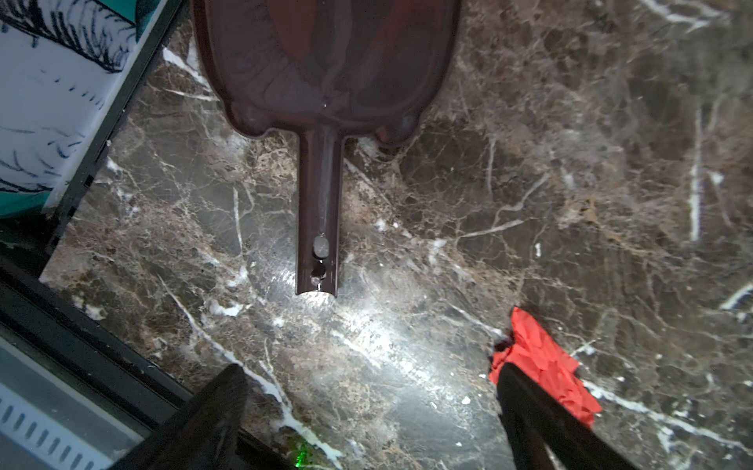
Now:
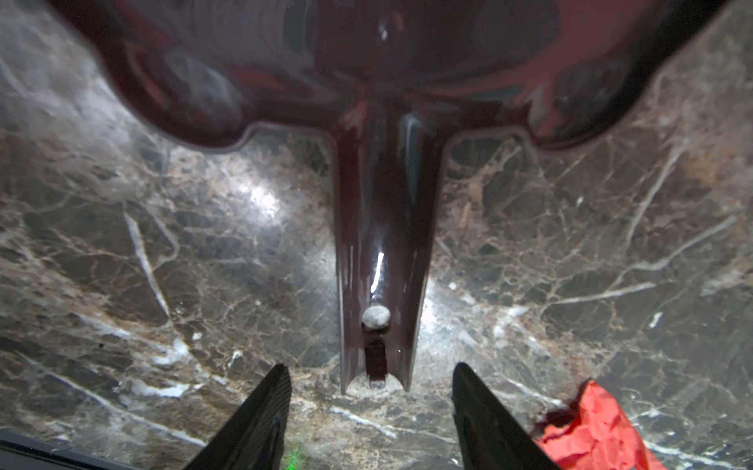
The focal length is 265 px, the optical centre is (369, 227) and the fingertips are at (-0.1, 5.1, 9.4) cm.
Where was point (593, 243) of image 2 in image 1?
[470, 193]
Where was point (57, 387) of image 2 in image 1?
[170, 305]
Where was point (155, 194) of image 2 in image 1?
[248, 177]
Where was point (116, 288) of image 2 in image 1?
[219, 230]
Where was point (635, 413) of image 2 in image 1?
[572, 349]
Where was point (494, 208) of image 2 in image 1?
[407, 175]
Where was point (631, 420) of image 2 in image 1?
[571, 356]
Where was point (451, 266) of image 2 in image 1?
[392, 211]
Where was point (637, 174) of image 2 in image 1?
[477, 153]
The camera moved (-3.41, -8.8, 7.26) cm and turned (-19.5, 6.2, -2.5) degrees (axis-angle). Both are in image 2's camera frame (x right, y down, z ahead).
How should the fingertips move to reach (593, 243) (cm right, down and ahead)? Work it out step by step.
Match in image 1: (470, 193)
Lens distortion: small
With the camera's turn undone = (470, 193) rotated by (19.5, -6.2, 2.5) degrees = (450, 101)
Disparity in x = 450 - 593 = -143 px
Pixels from centre = 450 - 369 = 81 px
Depth = (focal length * move right - pixels from centre * move ahead) / disparity = (265 * (-3.41) - 81 * 7.26) / (-143) = (-903.65 - 588.06) / (-143) = -1491.71 / (-143) = 10.4 cm
Right of the camera = (x - centre x) * depth / focal length = (593 - 369) * 10.4 / 265 = 8.8 cm
Down from the camera = (y - centre y) * depth / focal length = (243 - 227) * 10.4 / 265 = 0.6 cm
Offset = (right, down, depth) - fingertips = (8.8, 0.6, 10.4) - (-0.1, 5.1, 9.4) = (8.9, -4.5, 1.0) cm
Would the fingertips close on that exact spot? no
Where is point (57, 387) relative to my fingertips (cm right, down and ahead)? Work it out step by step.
Match in image 1: (170, 305)
Lens distortion: small
With the camera's turn undone = (170, 305) rotated by (19.5, -6.2, 2.5) degrees = (128, 206)
Disparity in y = 206 - 387 = -181 px
Pixels from centre = 206 - 227 = -21 px
Depth = (focal length * move down - pixels from centre * move ahead) / disparity = (265 * (-8.8) - (-21) * 7.26) / (-181) = (-2332 - (-152.46)) / (-181) = -2179.54 / (-181) = 12.0 cm
Right of the camera ~ -14.2 cm
Down from the camera ~ 6.8 cm
Offset = (right, down, depth) - fingertips = (-14.2, 6.8, 12.0) - (-0.1, 5.1, 9.4) = (-14.1, 1.7, 2.6) cm
Would the fingertips close on that exact spot? no
